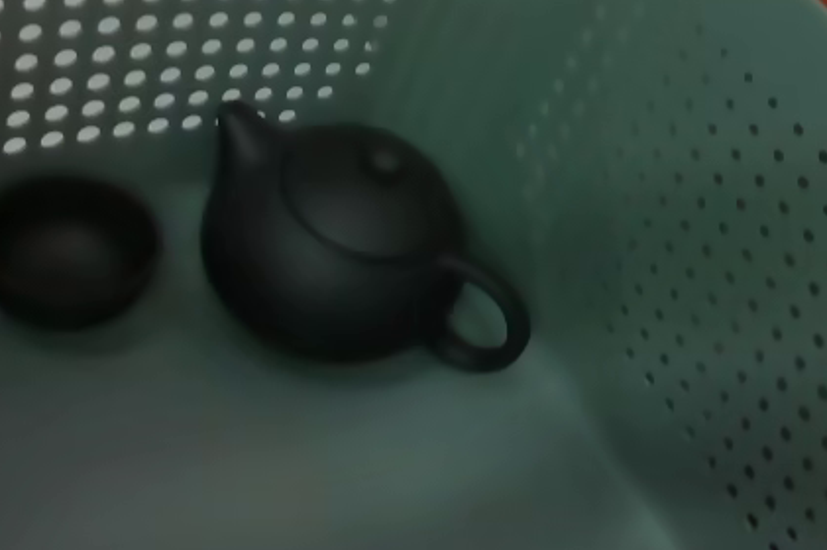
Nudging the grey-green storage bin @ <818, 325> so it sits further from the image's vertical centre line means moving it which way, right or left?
right
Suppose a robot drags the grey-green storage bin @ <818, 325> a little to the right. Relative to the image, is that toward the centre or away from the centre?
away from the centre
